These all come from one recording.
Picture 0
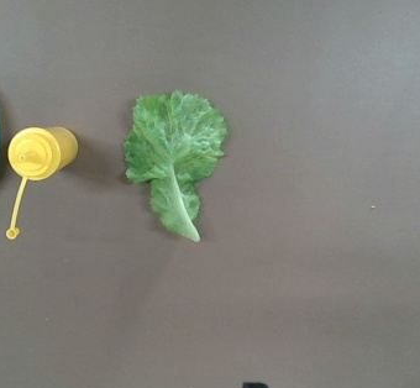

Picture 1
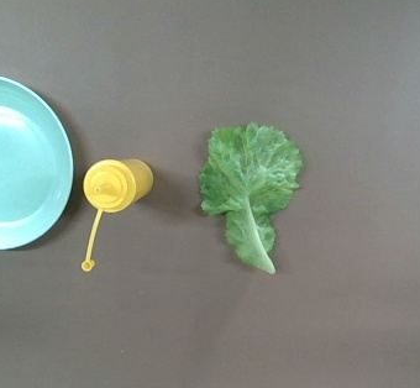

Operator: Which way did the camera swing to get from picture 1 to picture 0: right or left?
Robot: Right
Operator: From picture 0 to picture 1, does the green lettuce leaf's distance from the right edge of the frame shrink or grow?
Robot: Shrink
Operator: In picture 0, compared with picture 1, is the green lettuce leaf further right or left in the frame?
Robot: Left
